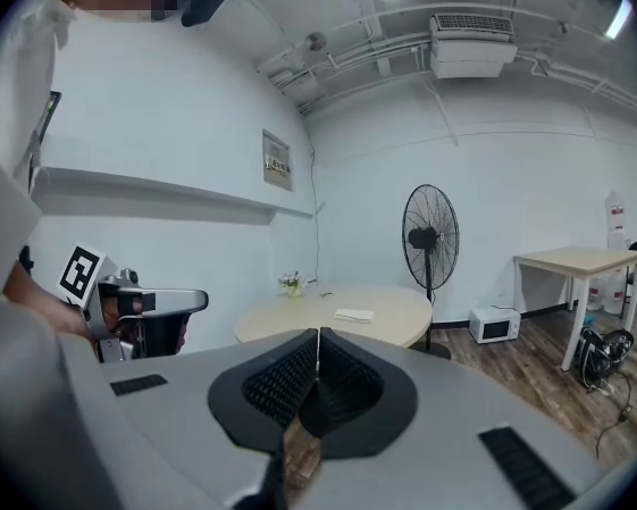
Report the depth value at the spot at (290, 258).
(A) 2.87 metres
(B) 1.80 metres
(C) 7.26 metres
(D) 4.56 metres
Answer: (B)
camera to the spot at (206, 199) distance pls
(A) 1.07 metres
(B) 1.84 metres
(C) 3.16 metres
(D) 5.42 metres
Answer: (A)
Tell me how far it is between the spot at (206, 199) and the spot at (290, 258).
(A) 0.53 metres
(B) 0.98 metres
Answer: (B)
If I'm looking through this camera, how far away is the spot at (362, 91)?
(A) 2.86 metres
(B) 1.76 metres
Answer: (B)
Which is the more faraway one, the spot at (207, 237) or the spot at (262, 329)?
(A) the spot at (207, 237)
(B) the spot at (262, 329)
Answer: (A)
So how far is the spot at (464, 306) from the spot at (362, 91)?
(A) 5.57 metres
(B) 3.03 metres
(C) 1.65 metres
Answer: (B)
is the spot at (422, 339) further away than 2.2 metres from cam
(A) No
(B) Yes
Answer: (A)
